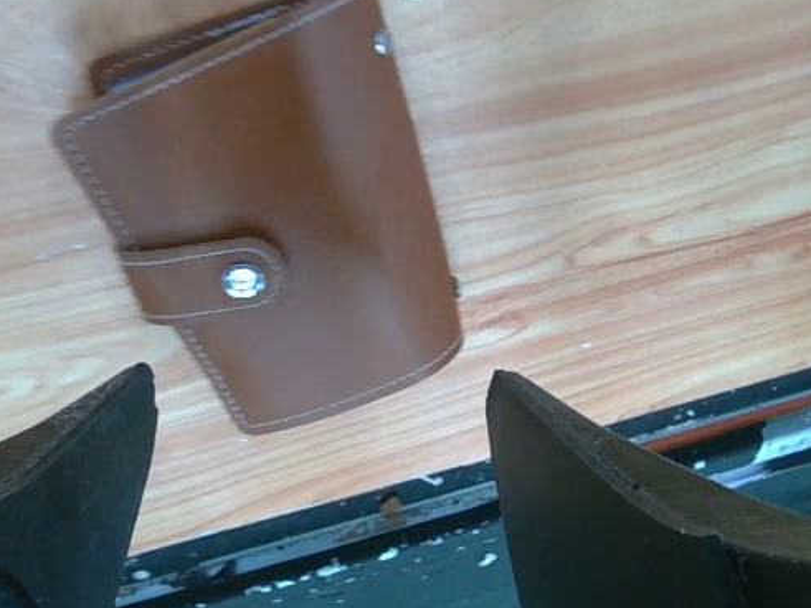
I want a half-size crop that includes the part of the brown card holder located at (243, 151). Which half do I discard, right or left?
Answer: right
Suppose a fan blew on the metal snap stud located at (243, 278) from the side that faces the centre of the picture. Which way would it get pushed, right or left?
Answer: left
